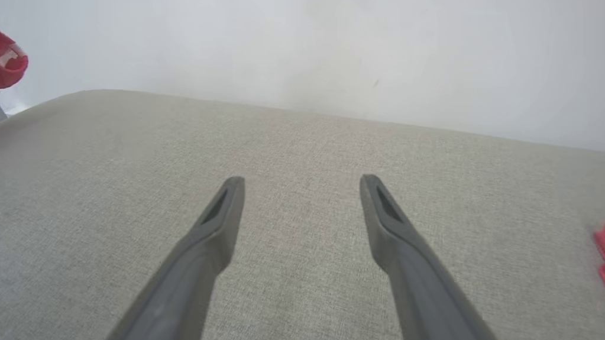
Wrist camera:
The photo places point (x=430, y=91) at a depth of 49 centimeters.
The z-distance from the camera to point (x=121, y=88) is 75 centimeters.
The distance from the camera to point (x=241, y=62) is 59 centimeters.
The camera is separated from point (x=305, y=81) by 56 centimeters.
Of point (x=319, y=133) and point (x=249, y=81), the one sitting further away is point (x=249, y=81).
The photo places point (x=2, y=238) at a depth of 24 centimeters.
